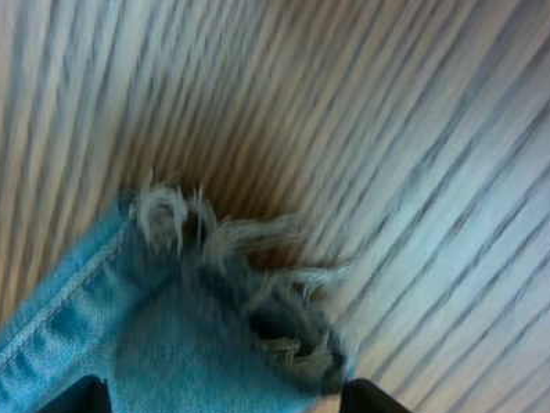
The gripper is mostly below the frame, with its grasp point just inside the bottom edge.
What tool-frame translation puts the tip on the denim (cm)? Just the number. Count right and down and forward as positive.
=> -1.8, -0.7, 2.1
